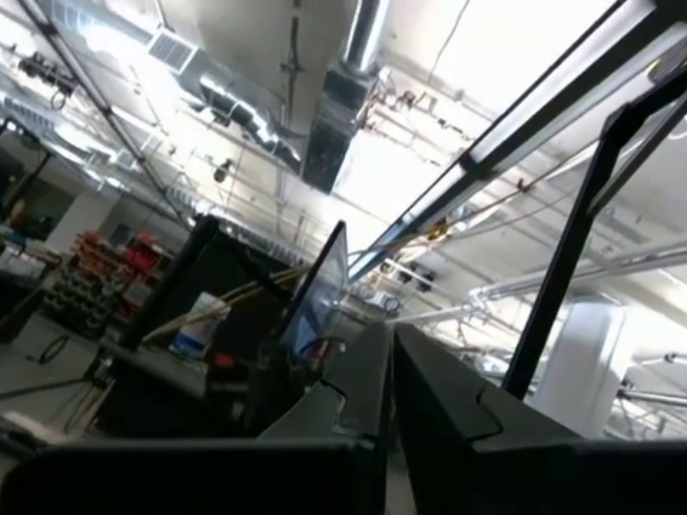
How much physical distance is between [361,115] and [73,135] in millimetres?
3168

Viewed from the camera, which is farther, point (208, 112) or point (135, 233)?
point (135, 233)

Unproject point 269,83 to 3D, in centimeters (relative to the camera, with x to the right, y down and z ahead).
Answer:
(-52.6, -124.4, 332.9)

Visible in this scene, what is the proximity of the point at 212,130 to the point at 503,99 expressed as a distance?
9.153 ft

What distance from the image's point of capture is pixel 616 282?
3282 mm

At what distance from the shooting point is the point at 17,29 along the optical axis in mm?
3897

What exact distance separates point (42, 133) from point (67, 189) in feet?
2.079

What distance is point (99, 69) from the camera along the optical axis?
401.3cm

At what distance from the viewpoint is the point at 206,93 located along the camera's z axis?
3.383 metres

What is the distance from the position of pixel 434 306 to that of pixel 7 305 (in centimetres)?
387.8

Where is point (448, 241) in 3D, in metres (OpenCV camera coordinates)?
(0.956, -0.148, 4.202)

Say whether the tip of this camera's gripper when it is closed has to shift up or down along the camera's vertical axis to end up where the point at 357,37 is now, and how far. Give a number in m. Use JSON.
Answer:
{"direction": "up", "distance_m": 1.098}

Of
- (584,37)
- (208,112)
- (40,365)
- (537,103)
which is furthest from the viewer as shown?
(208,112)

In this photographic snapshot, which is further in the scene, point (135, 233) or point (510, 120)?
point (135, 233)

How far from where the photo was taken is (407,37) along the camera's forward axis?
7.878 ft

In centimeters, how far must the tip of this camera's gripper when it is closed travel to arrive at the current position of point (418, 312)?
511.0

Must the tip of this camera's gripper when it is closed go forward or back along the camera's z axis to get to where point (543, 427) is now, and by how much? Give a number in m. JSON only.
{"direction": "back", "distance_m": 0.049}

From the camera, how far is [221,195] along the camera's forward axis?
485.5 centimetres

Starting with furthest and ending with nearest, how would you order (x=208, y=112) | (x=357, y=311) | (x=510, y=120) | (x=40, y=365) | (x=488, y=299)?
(x=357, y=311) > (x=488, y=299) > (x=208, y=112) > (x=40, y=365) > (x=510, y=120)

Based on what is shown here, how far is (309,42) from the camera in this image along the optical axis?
279.0cm

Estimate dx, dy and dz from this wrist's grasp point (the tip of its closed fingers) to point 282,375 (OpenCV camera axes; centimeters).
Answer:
(-9.6, 14.5, 53.9)

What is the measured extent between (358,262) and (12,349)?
2928mm

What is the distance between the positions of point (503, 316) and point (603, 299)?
1.292 meters

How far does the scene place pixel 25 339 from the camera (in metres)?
3.457

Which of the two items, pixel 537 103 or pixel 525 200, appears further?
pixel 525 200

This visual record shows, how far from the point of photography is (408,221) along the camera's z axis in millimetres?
3765

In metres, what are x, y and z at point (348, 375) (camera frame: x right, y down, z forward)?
(0.001, 0.020, 0.077)
